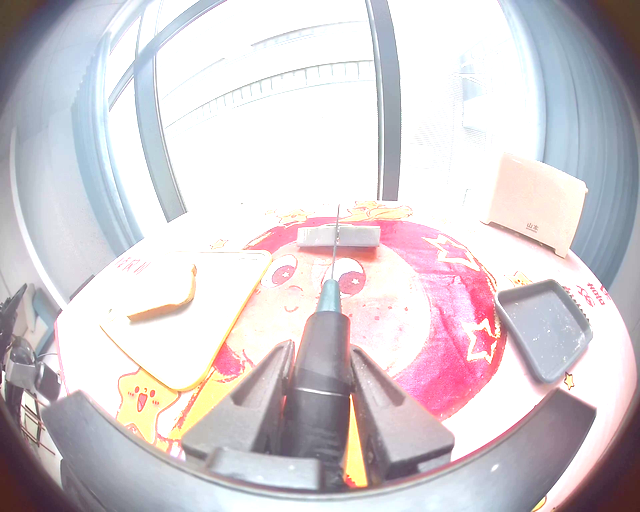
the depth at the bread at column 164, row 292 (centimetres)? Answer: approximately 16.5 centimetres
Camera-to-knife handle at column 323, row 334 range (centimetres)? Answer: approximately 6.7 centimetres
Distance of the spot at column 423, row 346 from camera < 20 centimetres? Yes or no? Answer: yes
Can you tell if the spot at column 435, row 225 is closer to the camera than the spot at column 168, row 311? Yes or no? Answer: no
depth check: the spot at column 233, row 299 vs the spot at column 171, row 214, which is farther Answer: the spot at column 171, row 214
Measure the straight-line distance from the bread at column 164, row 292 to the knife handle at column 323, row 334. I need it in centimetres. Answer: approximately 21.5 centimetres
